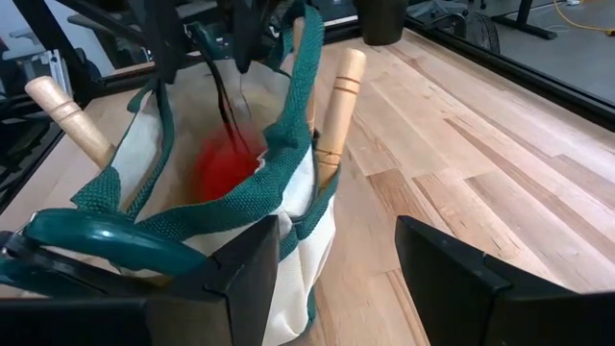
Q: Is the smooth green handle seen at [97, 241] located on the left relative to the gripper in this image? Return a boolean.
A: True
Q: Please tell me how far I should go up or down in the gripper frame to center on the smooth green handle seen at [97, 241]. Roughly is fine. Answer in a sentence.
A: Move 5 mm down.
